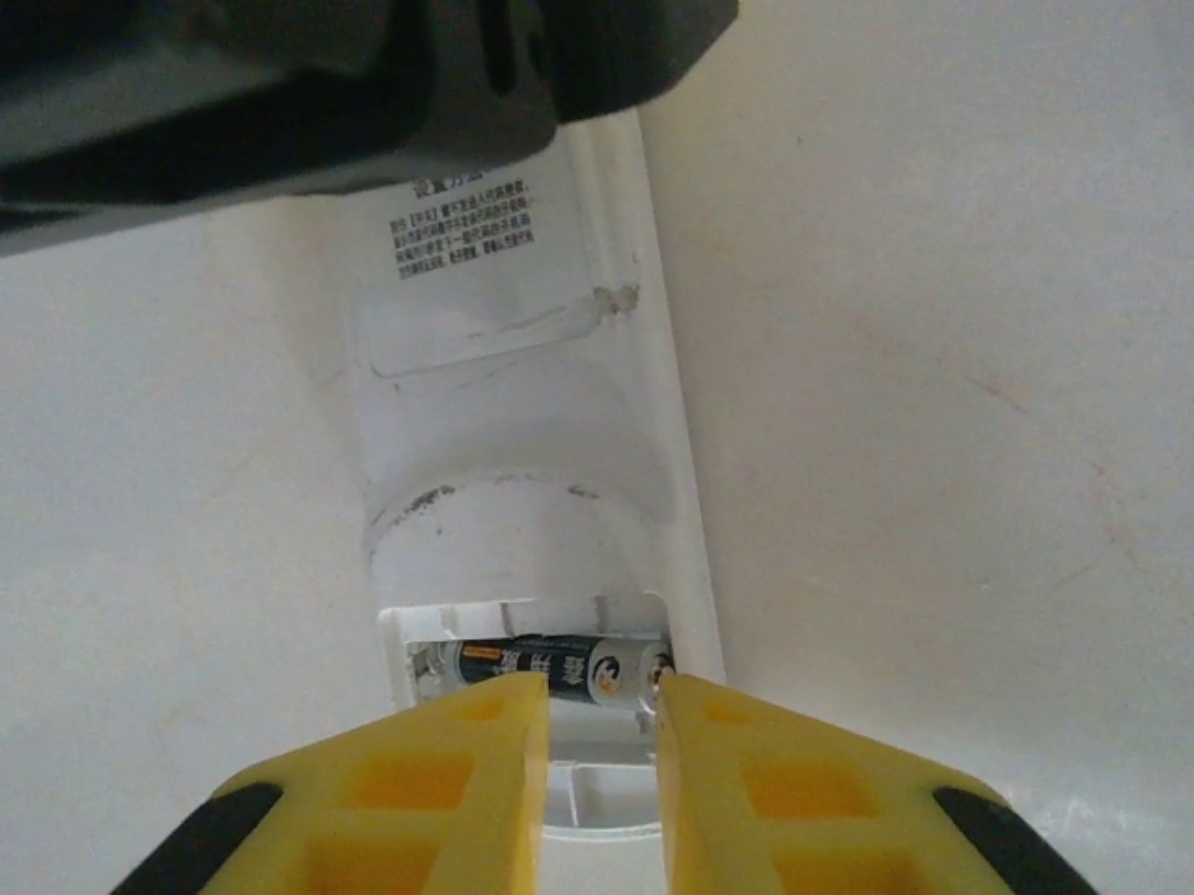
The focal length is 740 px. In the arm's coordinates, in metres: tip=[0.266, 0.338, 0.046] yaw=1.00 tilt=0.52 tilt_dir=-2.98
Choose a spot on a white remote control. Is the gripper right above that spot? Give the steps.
White remote control: at (513, 371)
Where the gripper would land: (637, 670)
Error right in the picture ≈ -0.020 m
Error up in the picture ≈ 0.043 m
Picture right, in the arm's axes = (cos(yaw), sin(yaw)) = (cos(1.00), sin(1.00)) = (0.540, 0.841)
Picture up, in the arm's axes = (-sin(yaw), cos(yaw)) = (-0.841, 0.540)
Move = error right × picture right + error up × picture up = -0.020 × (0.540, 0.841) + 0.043 × (-0.841, 0.540) = (-0.047, 0.006) m
New position = tip + move = (0.266, 0.338) + (-0.047, 0.006) = (0.219, 0.344) m
Length of the move = √((-0.047)² + 0.006²) = 0.047 m
Lined up (within 0.02 m)? 0.047 ≥ 0.02, so no
